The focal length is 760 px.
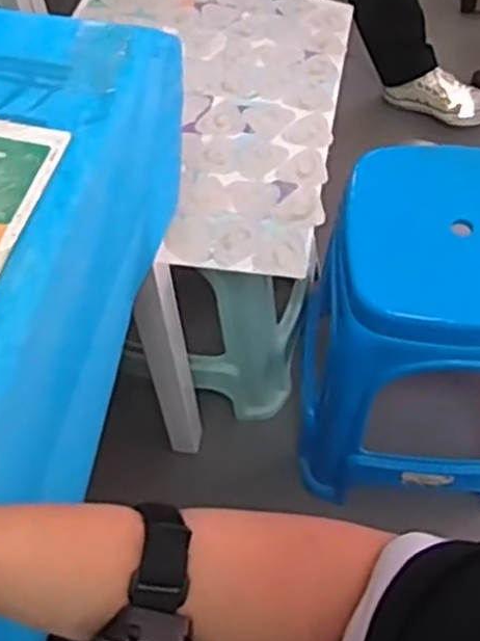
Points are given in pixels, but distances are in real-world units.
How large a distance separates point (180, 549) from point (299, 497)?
89.4 centimetres

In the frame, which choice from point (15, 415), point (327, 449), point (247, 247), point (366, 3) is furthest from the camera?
point (366, 3)

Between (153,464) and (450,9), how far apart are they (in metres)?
1.294

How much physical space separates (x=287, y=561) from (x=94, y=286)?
231 millimetres

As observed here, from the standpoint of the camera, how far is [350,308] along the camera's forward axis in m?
0.860

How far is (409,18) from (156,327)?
3.039 ft

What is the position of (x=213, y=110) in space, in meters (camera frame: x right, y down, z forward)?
(-0.033, -0.268, 0.964)

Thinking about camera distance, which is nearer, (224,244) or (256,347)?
(224,244)

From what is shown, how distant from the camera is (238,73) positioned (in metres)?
1.005

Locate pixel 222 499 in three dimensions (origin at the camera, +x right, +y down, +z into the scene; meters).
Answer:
(-0.023, 0.274, 1.205)

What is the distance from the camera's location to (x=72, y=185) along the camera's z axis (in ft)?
1.663

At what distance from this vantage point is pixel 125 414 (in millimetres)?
1140

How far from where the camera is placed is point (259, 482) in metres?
1.228

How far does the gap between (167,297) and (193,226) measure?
0.279 ft

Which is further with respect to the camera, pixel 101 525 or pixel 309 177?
pixel 309 177

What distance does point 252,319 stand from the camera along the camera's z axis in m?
1.060

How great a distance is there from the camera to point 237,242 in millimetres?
858

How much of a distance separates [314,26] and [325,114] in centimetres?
19.0

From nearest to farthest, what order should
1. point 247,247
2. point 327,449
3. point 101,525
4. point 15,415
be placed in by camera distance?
point 101,525
point 15,415
point 247,247
point 327,449

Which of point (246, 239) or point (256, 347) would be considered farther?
point (256, 347)

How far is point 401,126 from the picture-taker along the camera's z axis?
163.5 centimetres

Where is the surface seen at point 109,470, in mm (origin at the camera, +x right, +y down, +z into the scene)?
(-182, 211, 1131)

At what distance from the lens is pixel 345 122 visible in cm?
165.9
